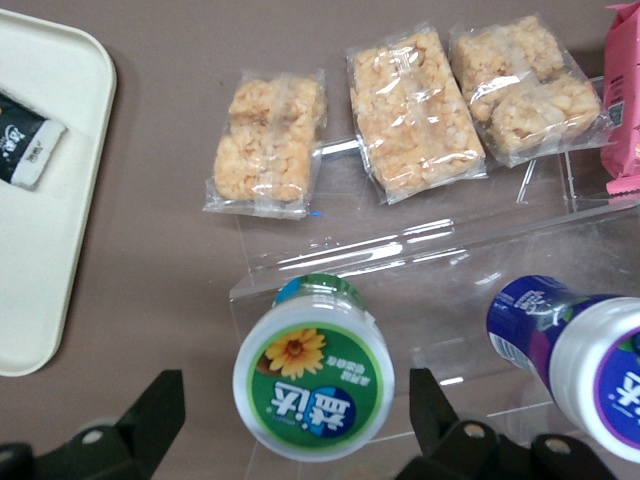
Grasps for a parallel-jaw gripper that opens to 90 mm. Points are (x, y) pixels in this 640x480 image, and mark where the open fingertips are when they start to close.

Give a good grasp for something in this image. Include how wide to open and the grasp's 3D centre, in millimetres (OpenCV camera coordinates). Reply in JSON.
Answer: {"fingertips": [[213, 129], [338, 145]], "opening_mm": 88, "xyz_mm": [-34, -72, 268]}

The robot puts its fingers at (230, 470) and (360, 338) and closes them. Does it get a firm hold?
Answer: No

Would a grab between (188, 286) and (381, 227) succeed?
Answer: No

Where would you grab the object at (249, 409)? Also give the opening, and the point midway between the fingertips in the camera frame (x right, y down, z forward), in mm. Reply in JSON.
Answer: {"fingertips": [[223, 346], [410, 363]], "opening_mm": 77, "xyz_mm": [-3, 47, 158]}

